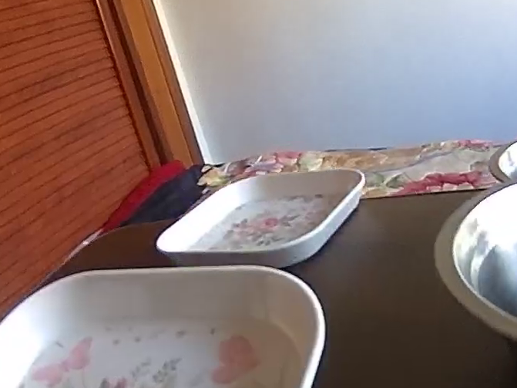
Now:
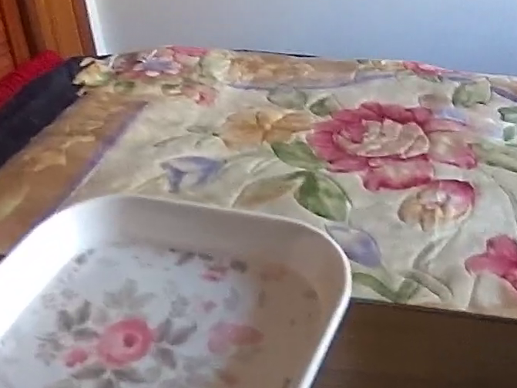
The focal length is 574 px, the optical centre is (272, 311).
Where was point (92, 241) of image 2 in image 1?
[244, 199]
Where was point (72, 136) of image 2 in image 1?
hidden
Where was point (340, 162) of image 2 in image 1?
hidden
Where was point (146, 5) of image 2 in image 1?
[247, 126]
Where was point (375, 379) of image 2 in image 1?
[377, 215]
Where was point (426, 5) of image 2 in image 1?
[482, 96]
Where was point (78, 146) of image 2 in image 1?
hidden
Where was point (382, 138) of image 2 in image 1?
hidden
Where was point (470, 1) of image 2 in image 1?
out of view
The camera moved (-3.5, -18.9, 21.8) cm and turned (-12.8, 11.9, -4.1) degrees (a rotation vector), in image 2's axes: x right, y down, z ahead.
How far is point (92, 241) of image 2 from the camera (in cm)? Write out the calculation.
Same point in image 1: (244, 199)
Lens distortion: too large to triangulate
Estimated depth ≈ 25.8 cm
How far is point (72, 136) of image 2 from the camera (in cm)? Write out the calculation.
Same point in image 1: hidden, so can't triangulate
Estimated depth ≈ 86.8 cm
